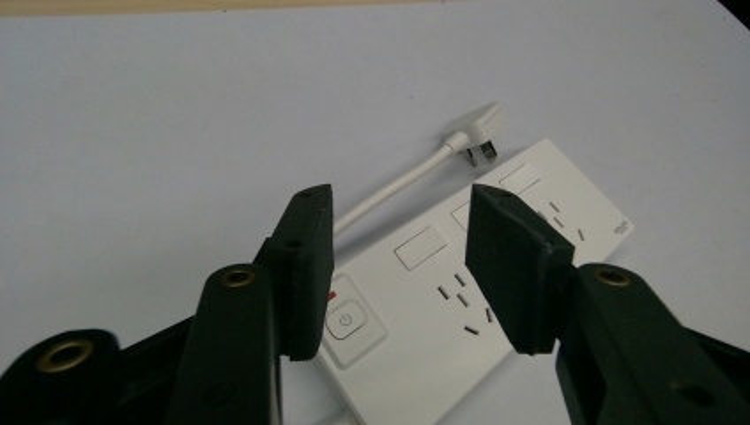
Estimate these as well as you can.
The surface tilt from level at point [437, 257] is 2 deg.
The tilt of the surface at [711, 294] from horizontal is 0 deg.
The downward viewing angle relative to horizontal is 61 deg.
